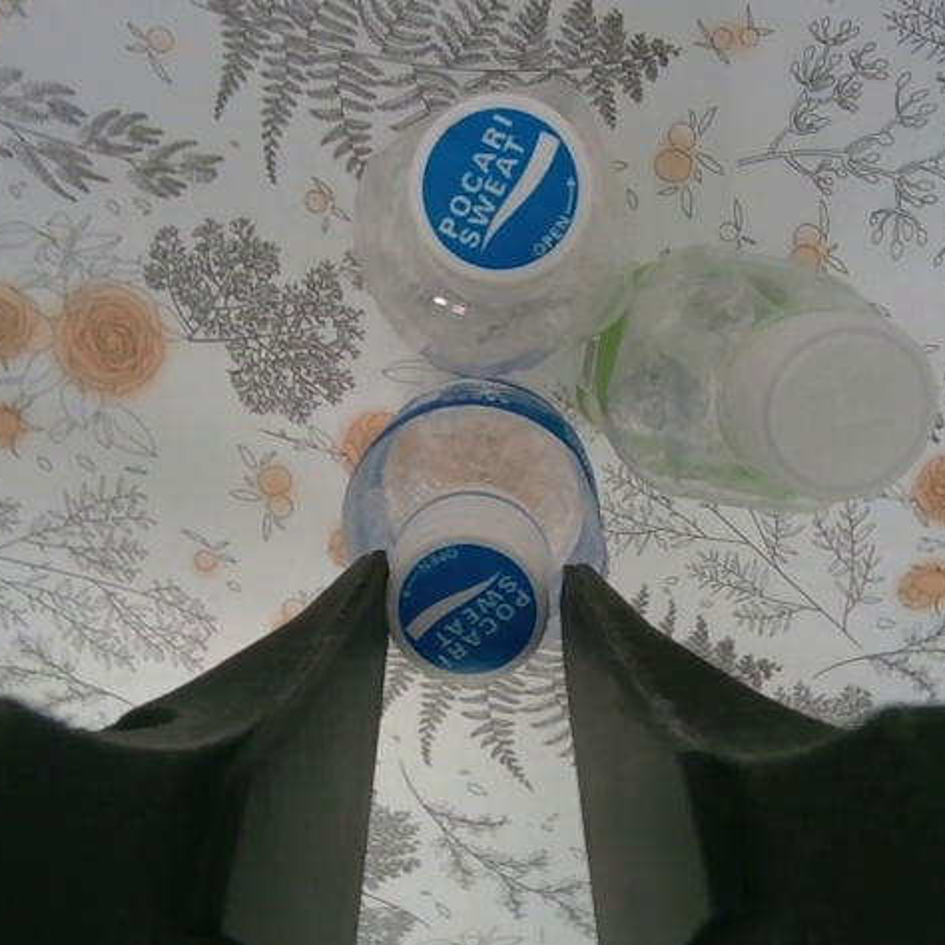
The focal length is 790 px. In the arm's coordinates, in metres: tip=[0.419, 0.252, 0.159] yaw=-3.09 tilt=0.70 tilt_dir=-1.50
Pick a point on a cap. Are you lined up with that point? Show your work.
Cap: pixel (465, 609)
Spot straight below the gripper: (475, 576)
Gap right in the image ≈ -0.001 m
Gap up in the image ≈ -0.002 m
Image right, in the arm's axes = (cos(yaw), sin(yaw)) = (cos(-3.09), sin(-3.09)) = (-0.999, -0.052)
Image up, in the arm's axes = (-sin(yaw), cos(yaw)) = (0.052, -0.999)
Move = gap right × image right + gap up × image up = -0.001 × (-0.999, -0.052) + (-0.002) × (0.052, -0.999) = (0.001, 0.002) m
Target = tip + move = (0.419, 0.252) + (0.001, 0.002) = (0.420, 0.254) m
Distance to move = √(0.001² + 0.002²) = 0.002 m
Lined up (within 0.02 m)? 0.002 < 0.02, so yes
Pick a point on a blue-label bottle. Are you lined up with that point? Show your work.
Blue-label bottle: pixel (471, 463)
Spot straight below the gripper: (475, 576)
Gap right in the image ≈ -0.001 m
Gap up in the image ≈ 0.019 m
Image right, in the arm's axes = (cos(yaw), sin(yaw)) = (cos(-3.09), sin(-3.09)) = (-0.999, -0.052)
Image up, in the arm's axes = (-sin(yaw), cos(yaw)) = (0.052, -0.999)
Move = gap right × image right + gap up × image up = -0.001 × (-0.999, -0.052) + 0.019 × (0.052, -0.999) = (0.002, -0.019) m
Target = tip + move = (0.419, 0.252) + (0.002, -0.019) = (0.421, 0.233) m
Distance to move = √(0.002² + (-0.019)²) = 0.019 m
Lined up (within 0.02 m)? 0.019 < 0.02, so yes
